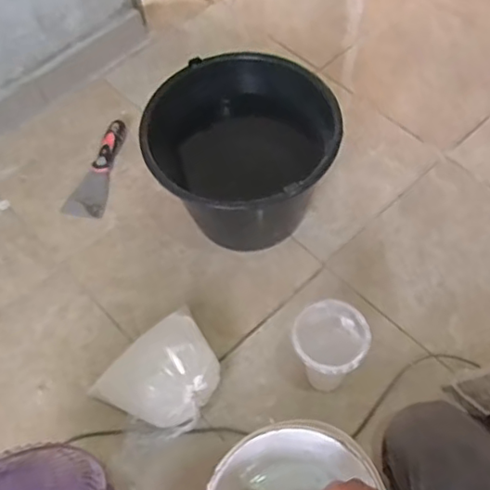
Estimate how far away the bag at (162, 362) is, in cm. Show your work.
Edge pixels: (94, 397), (185, 307)
Physical span ≈ 17.5 cm
Apparent span = √((185 − 94)² + (397 − 307)²) = 128 px
Focal length ≈ 590 px
Depth = focal length × physical span / apparent span = 590 × 17.5 / 128 = 80.7 cm
